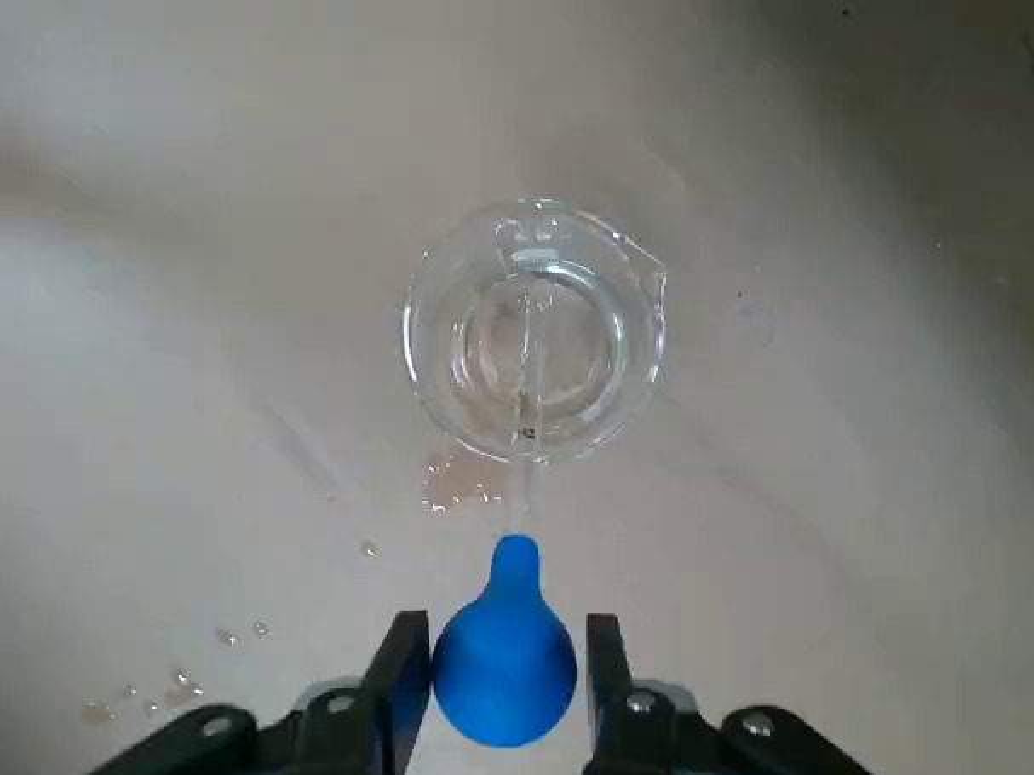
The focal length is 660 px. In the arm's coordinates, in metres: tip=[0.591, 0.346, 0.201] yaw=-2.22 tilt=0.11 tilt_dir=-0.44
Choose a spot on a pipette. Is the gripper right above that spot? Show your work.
Pipette: pixel (506, 639)
Where the gripper would land: (511, 642)
Gap right in the image: about 0.000 m
Gap up in the image: about 0.003 m
Image right, in the arm's axes = (cos(yaw), sin(yaw)) = (cos(-2.22), sin(-2.22)) = (-0.605, -0.797)
Image up, in the arm's axes = (-sin(yaw), cos(yaw)) = (0.797, -0.605)
Move = gap right * image right + gap up * image up = 0.000 * (-0.605, -0.797) + 0.003 * (0.797, -0.605) = (0.002, -0.002) m
New position = tip + move = (0.591, 0.346) + (0.002, -0.002) = (0.593, 0.344) m
Distance to move = sqrt(0.002^2 + (-0.002)^2) = 0.003 m
Lined up (within 0.02 m)? 0.003 < 0.02, so yes
